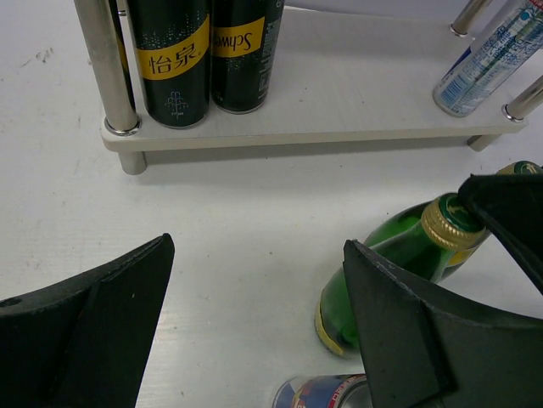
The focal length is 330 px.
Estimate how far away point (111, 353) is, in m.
0.094
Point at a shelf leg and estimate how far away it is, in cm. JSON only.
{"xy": [132, 161], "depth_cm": 32.1}
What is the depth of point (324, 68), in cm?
37.7
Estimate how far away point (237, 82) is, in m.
0.284
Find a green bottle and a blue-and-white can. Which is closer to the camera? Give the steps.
Green bottle: pixel (445, 229), depth ≈ 16.3 cm
Blue-and-white can: pixel (512, 38), depth ≈ 30.4 cm
Comparison: 16.3 < 30.4
Answer: green bottle
